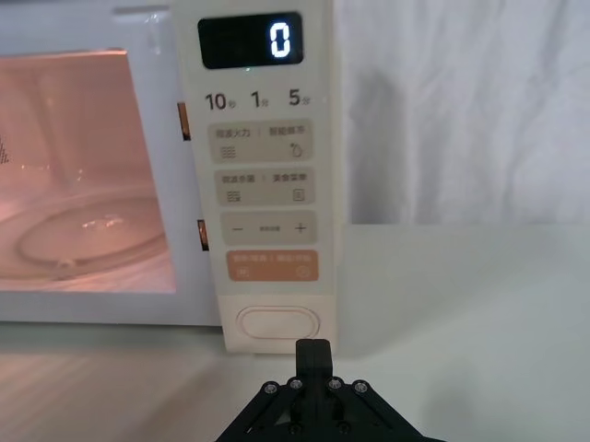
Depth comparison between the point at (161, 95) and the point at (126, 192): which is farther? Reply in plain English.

Between the point at (161, 95) and the point at (126, 192), the one lying at greater depth is the point at (126, 192).

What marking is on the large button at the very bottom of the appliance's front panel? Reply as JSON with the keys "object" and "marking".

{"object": "large bottom button", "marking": "rounded oval outline"}

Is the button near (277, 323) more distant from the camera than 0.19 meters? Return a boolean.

True

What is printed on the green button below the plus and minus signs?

That button is orange, not green, and it has small pale Chinese characters and icons on it.

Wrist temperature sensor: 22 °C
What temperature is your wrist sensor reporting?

22 °C

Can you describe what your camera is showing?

A white microwave with a lit interior and a control panel sits on a pale surface in front of a light curtain, with my black gripper at the bottom of the view.

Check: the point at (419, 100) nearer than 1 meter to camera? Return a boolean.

True

